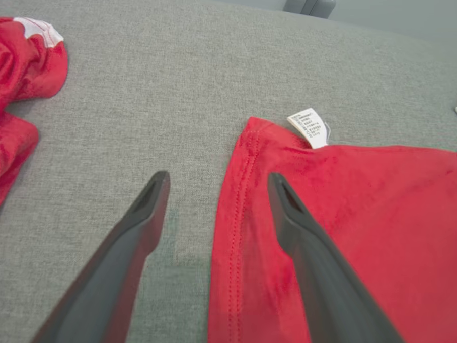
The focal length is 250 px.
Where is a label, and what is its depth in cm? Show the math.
Pixel: (306, 121)
Edge pixels: (298, 113), (327, 144)
Size in the image = √((327 − 298)² + (144 − 113)²) = 42 px
True size ≈ 3.2 cm
Distance from the camera = focal length × true size ÷ size in the image = 250 × 3.2 ÷ 42 = 19.0 cm
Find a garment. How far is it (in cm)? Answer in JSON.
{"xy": [420, 209], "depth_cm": 18.2}
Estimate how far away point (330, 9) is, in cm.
53.1
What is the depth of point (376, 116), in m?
0.21
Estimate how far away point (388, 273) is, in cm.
16.1
